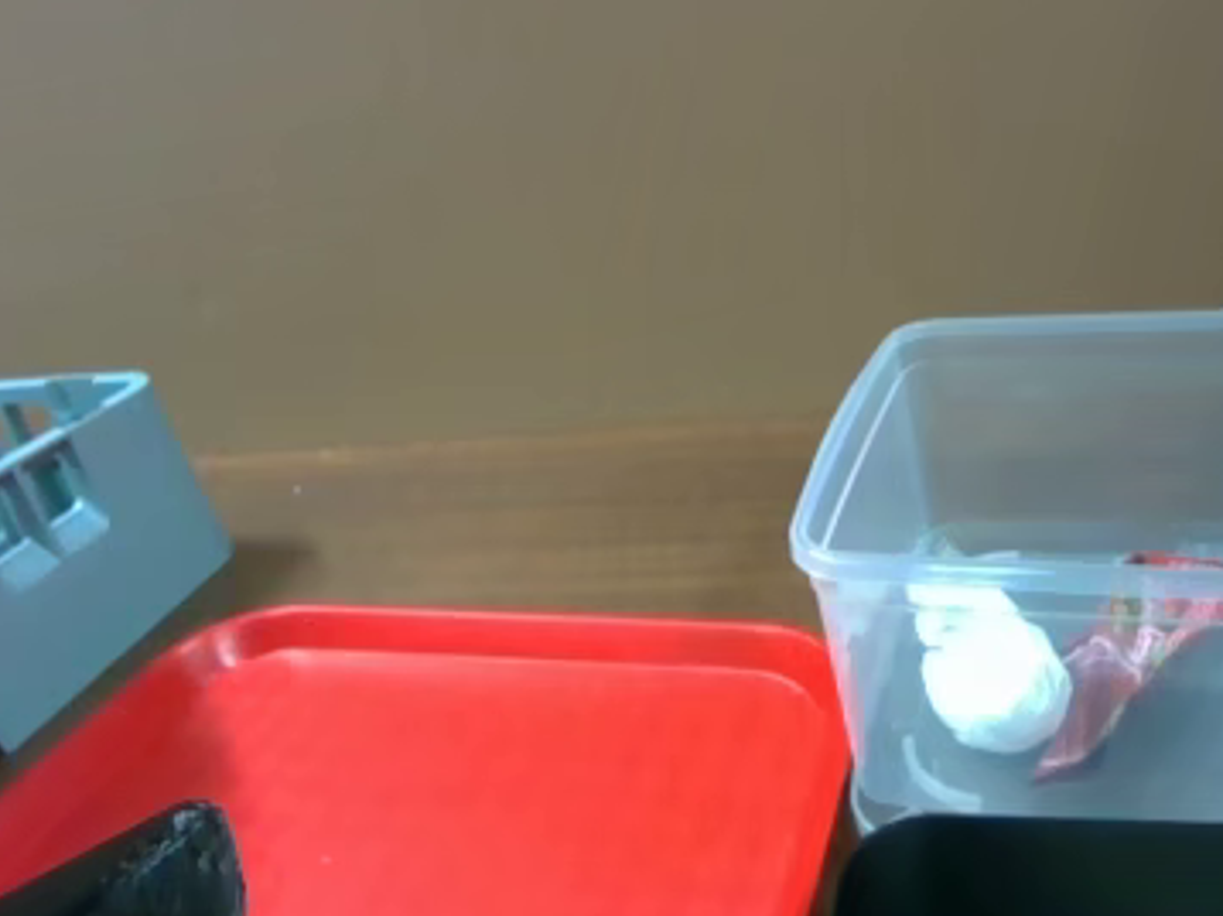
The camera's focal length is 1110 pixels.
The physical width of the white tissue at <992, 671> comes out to 3.8 cm.
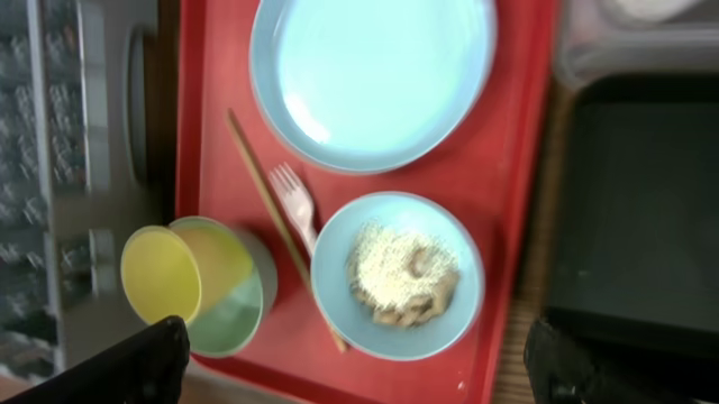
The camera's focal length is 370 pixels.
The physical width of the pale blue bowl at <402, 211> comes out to 12.0 cm.
